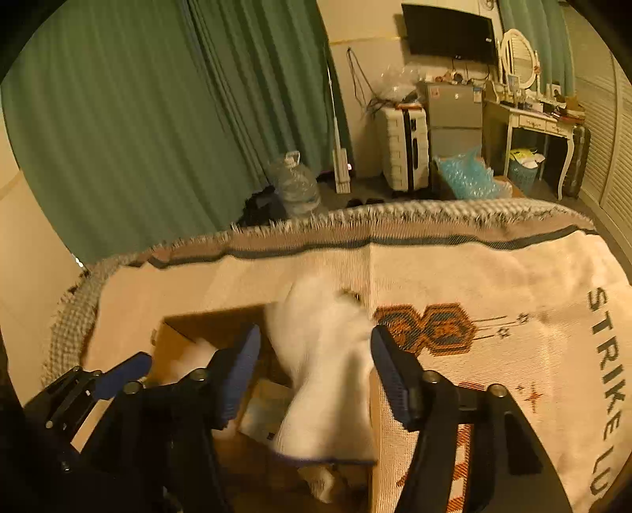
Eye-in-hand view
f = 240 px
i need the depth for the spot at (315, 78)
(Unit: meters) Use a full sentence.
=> The spot at (315, 78) sits 1.435 meters from the camera.
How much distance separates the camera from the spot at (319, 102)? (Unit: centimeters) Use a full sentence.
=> The estimated depth of the spot at (319, 102) from the camera is 156.4 centimeters.
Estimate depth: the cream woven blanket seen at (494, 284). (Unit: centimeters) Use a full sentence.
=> The cream woven blanket seen at (494, 284) is at a depth of 26.7 centimeters.
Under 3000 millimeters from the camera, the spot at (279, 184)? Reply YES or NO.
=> YES
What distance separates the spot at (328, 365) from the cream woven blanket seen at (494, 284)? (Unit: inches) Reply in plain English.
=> Straight-line distance, the spot at (328, 365) to the cream woven blanket seen at (494, 284): 10.3 inches.
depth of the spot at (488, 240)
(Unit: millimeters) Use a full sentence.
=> Seen from the camera, the spot at (488, 240) lies at a depth of 318 millimeters.
